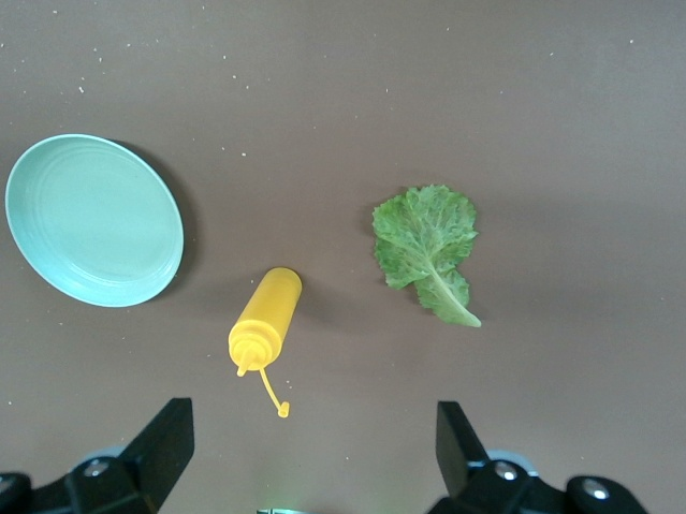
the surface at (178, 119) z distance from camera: 43.9 cm
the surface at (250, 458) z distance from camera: 60.2 cm
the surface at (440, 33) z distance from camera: 39.6 cm
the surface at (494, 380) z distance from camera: 52.8 cm
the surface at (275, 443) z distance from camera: 58.8 cm
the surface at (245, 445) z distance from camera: 59.3 cm
